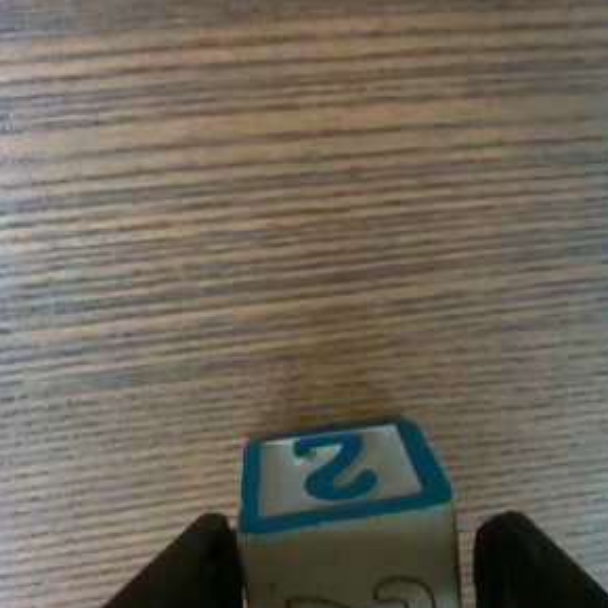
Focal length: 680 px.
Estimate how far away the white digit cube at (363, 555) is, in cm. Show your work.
Physical span ≈ 2.8 cm
Endpoints: (243, 563), (456, 549)
Span in the image = √((456 − 243)² + (563 − 549)²) = 213 px
Distance from the camera = focal length × physical span / span in the image = 680 × 2.8 / 213 = 8.9 cm
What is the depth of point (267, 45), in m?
0.103
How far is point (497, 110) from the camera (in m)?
0.110
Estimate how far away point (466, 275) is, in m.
0.115
